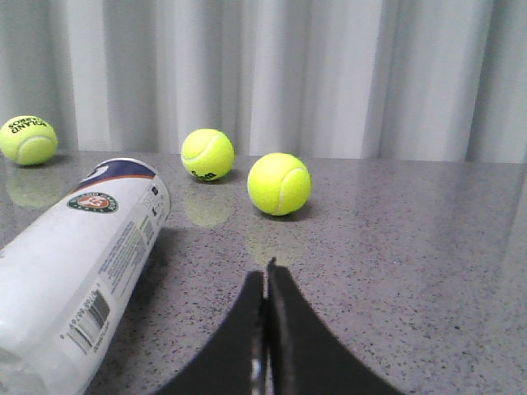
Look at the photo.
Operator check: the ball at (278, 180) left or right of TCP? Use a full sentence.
Relative to the end effector, the ball at (278, 180) falls on the right.
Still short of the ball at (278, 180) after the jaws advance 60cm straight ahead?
no
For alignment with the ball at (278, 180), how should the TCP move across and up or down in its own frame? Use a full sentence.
To line the gripper up with the ball at (278, 180) in its own frame, it should move 1.3cm right and 6.3cm down.
